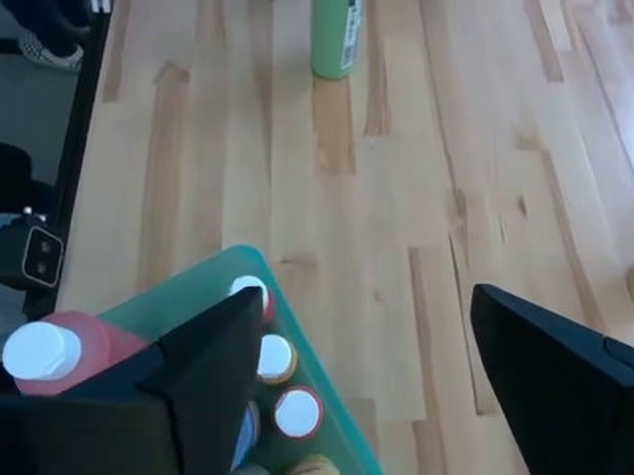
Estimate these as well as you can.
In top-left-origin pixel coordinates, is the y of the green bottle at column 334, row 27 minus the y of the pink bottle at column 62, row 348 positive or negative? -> Negative
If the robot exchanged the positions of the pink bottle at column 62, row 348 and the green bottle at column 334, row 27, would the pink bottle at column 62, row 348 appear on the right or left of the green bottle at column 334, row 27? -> Right
